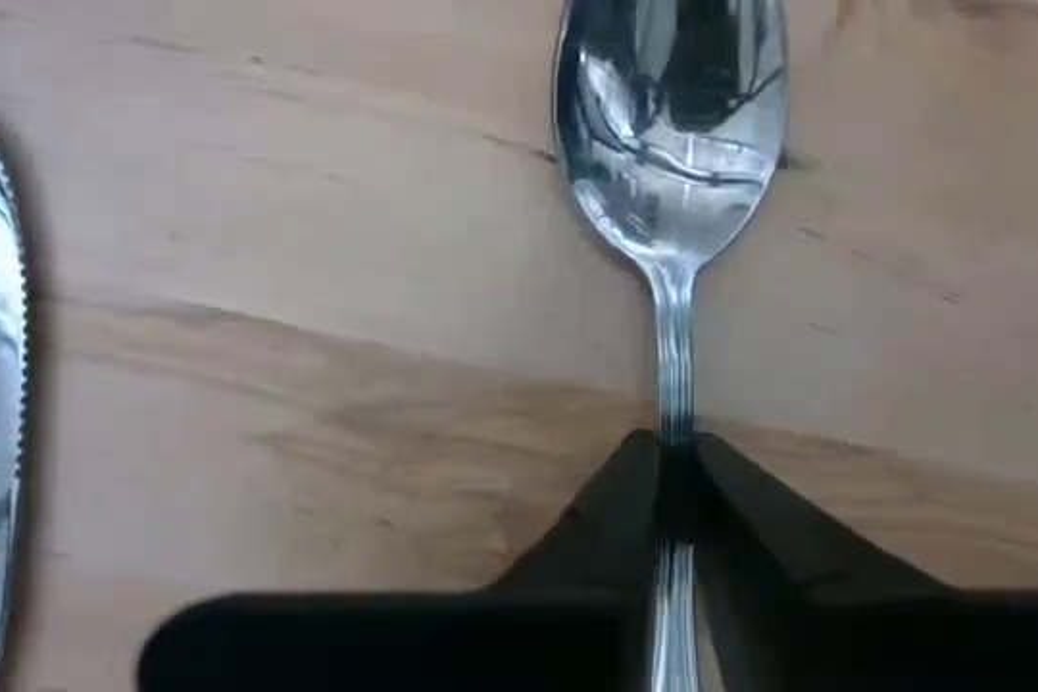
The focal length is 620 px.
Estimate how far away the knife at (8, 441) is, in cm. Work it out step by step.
Real span: about 7.0 cm
Endpoints: (8, 177), (8, 617)
Span in the image = 617 - 177 = 440 px
Distance from the camera = focal length * real span / span in the image = 620 * 7.0 / 440 = 9.9 cm
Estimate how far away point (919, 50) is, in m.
0.11
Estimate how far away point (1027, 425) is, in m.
0.11
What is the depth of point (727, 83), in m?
0.10
